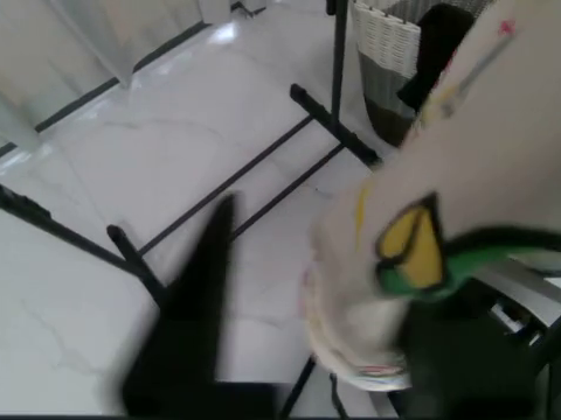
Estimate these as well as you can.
(1) What is the depth value of the spot at (237,137) in inches? Leave out the unit.
Solution: 47.6
(2) How far is the spot at (378,132) from where the picture was taken in inches? Leave out the unit.
Solution: 43.6
(3) Compute the depth of the spot at (130,174) in camera coordinates. [inches] Leave out the unit.
Solution: 46.8
(4) Is the spot at (188,154) out past 40 inches from the camera?
Solution: Yes
